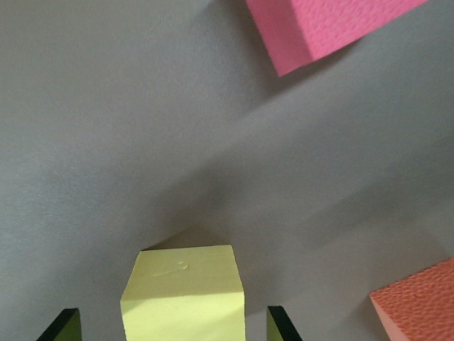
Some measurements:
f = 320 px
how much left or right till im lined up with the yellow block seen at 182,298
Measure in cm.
0.5 cm right
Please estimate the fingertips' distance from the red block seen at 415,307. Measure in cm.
about 15.4 cm
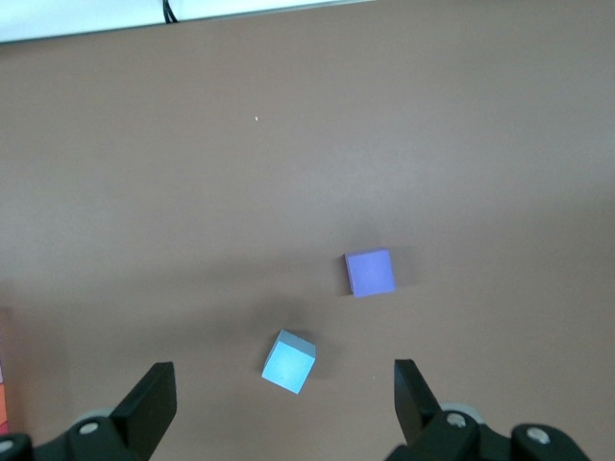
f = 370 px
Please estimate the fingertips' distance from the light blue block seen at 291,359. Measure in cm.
about 39.6 cm
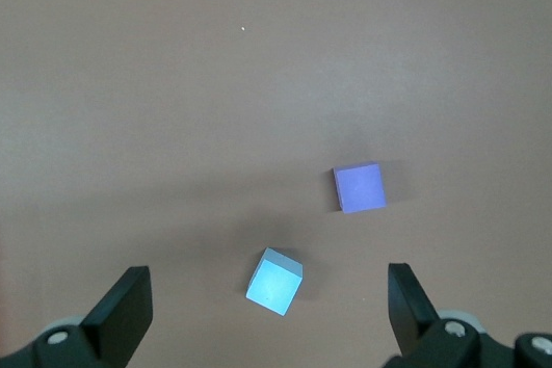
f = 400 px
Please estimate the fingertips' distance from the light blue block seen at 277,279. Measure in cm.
about 42.0 cm
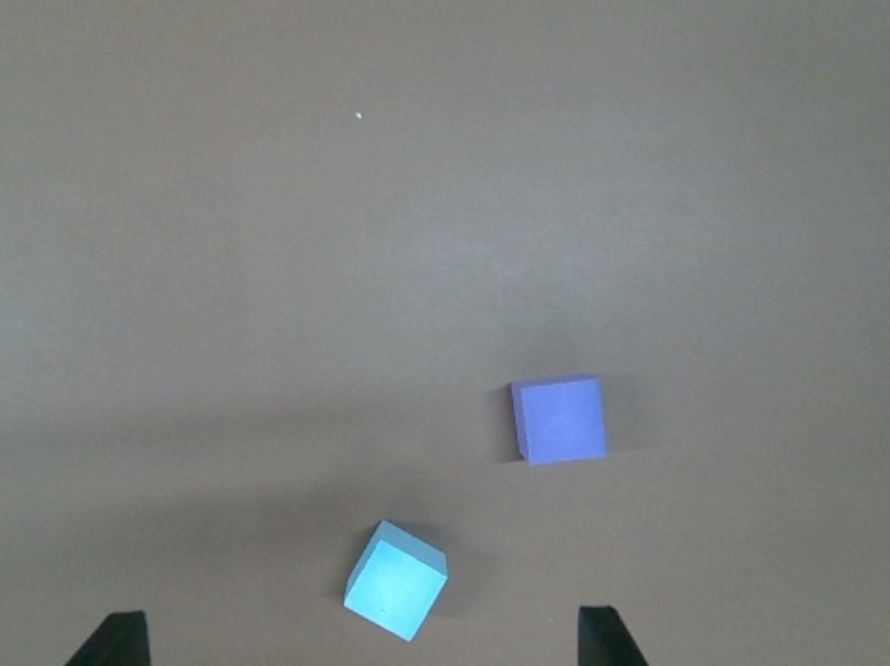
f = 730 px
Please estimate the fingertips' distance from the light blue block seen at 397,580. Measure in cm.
about 40.9 cm
